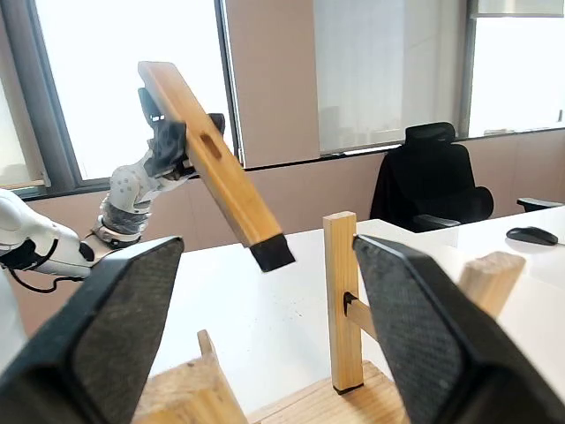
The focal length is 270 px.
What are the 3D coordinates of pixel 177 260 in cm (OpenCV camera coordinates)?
(-3.7, 1.2, 9.7)

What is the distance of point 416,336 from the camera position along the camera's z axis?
0.066 m

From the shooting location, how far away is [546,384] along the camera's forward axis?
4.4 cm

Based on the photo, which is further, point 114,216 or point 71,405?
point 114,216

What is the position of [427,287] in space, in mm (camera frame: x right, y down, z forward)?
(35, 14, 63)

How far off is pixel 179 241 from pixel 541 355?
49.9 cm

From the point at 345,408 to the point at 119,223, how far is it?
1.336 feet

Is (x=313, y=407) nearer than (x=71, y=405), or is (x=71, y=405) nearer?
(x=71, y=405)

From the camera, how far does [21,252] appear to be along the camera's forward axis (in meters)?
0.363

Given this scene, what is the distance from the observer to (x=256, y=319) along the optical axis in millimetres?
516

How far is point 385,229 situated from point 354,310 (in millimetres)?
667

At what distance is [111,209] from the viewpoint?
419 millimetres

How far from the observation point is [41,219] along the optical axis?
15.35 inches

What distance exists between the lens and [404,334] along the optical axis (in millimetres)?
71

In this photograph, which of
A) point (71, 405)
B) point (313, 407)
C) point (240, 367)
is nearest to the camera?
point (71, 405)

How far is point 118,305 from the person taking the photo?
0.065 metres

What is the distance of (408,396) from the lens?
0.071 m

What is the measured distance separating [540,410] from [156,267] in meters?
0.090

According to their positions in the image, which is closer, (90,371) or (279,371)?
(90,371)

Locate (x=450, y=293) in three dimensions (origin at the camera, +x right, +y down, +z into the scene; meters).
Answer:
(0.040, 0.015, 0.062)

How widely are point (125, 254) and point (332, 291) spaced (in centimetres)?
22.5

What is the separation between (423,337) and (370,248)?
0.034 m

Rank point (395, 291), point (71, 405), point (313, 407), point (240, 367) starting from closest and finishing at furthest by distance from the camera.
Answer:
point (71, 405) → point (395, 291) → point (313, 407) → point (240, 367)
